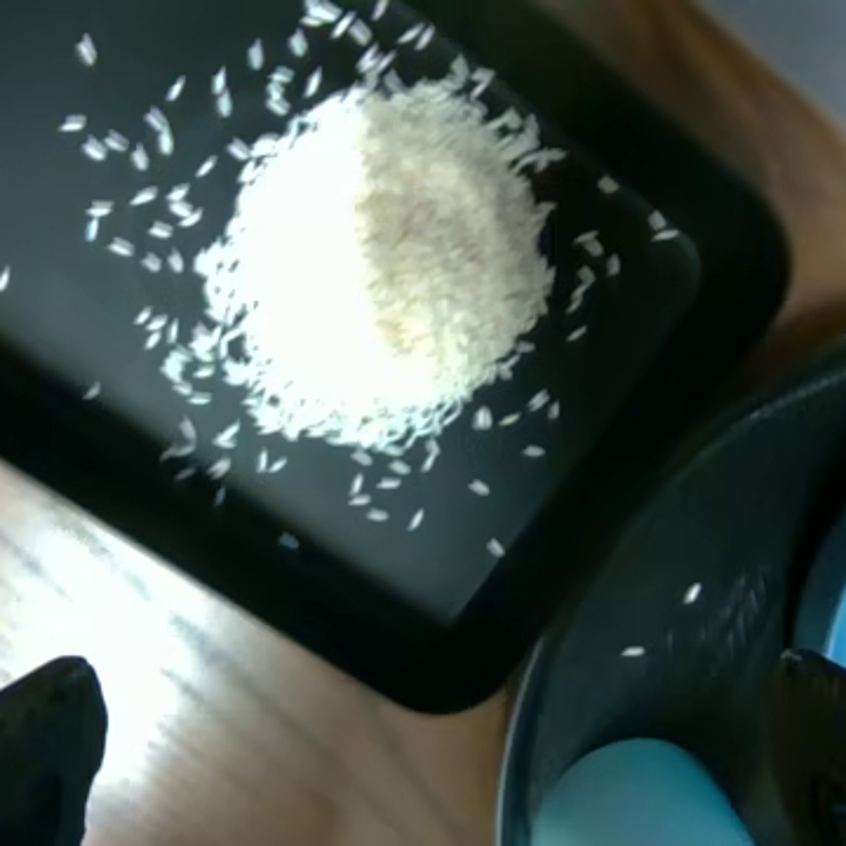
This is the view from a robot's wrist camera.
**Lateral avoidance of the round black tray at (729,527): which direction should the gripper move?**
left

**In the picture, would the black rectangular tray at (421,612) be moved right or left to get to the round black tray at (729,527)?**
right

